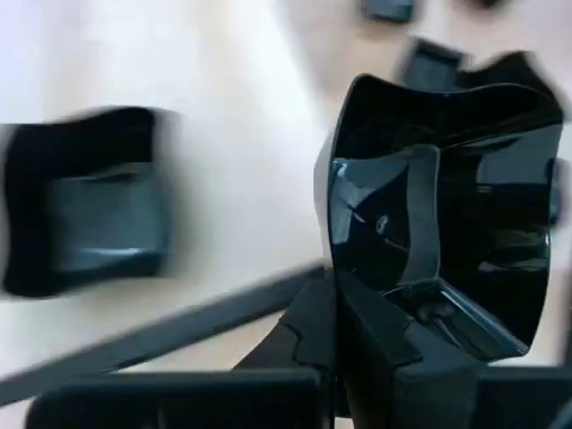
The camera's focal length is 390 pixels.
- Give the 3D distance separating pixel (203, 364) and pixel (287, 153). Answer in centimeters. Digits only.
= 21
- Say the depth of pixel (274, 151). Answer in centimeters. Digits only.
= 24
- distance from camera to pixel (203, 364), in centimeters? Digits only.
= 34
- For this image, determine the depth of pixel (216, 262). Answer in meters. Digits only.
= 0.22
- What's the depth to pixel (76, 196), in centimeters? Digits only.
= 21
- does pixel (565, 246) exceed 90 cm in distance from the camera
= no
